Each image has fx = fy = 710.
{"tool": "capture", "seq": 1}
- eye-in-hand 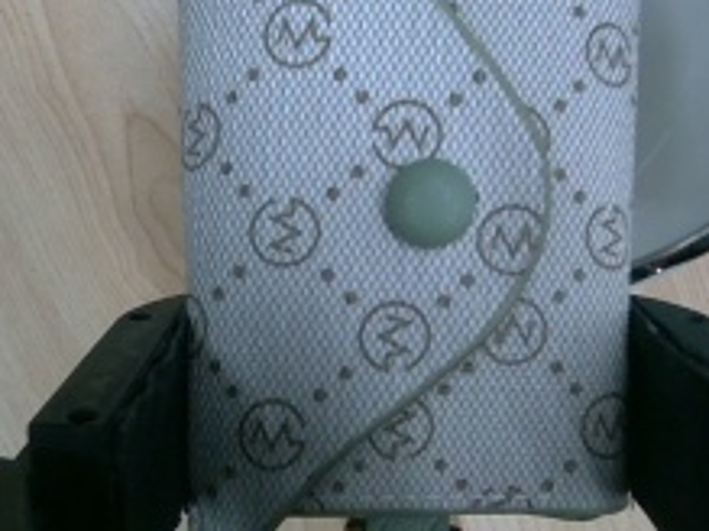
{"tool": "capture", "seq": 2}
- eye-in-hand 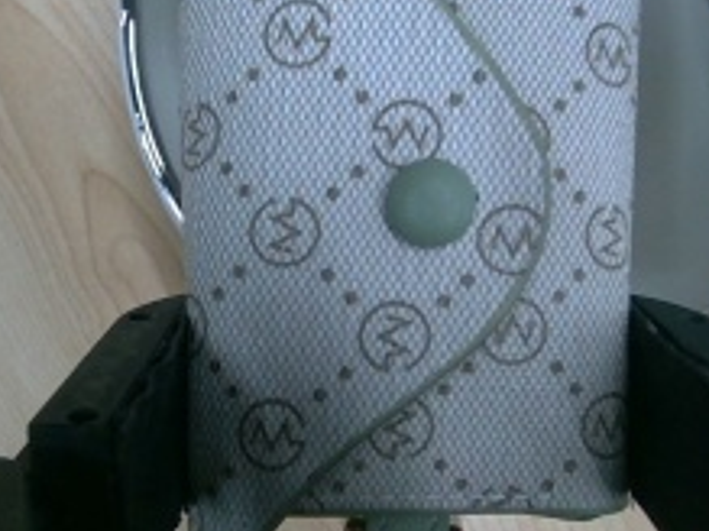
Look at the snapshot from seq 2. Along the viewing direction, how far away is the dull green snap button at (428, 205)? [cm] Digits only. 8.4
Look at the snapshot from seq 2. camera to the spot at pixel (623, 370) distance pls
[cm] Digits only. 9.1
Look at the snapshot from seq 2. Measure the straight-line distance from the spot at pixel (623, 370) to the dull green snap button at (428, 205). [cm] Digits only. 3.4
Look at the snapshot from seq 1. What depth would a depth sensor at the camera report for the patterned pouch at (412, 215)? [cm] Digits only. 8.4
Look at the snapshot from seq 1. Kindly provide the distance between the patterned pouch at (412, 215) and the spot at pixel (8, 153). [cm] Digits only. 15.9
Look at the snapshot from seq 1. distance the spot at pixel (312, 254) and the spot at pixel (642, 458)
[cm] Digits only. 4.9
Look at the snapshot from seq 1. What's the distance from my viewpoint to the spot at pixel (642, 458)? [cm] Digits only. 8.9
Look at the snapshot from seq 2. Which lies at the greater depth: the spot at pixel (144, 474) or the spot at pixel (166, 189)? spot at pixel (166, 189)
